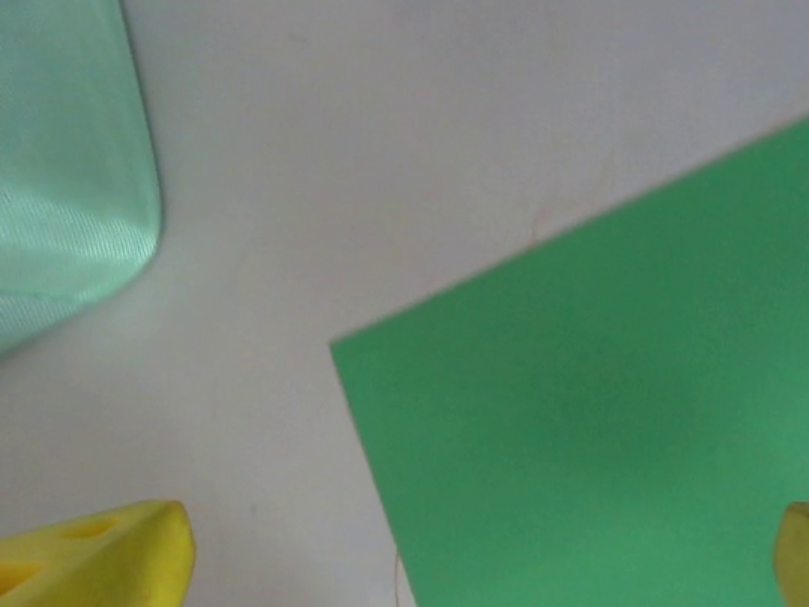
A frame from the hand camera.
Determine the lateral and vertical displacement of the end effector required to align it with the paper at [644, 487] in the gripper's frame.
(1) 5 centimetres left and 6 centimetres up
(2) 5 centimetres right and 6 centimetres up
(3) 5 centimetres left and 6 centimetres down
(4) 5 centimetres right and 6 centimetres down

4

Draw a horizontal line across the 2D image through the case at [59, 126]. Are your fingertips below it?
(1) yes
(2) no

1

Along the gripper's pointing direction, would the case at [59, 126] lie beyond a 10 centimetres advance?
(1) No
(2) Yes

2

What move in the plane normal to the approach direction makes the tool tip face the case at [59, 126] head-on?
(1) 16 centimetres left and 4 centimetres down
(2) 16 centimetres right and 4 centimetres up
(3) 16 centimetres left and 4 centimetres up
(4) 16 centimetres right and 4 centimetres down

3

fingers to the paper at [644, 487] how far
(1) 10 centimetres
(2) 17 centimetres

1

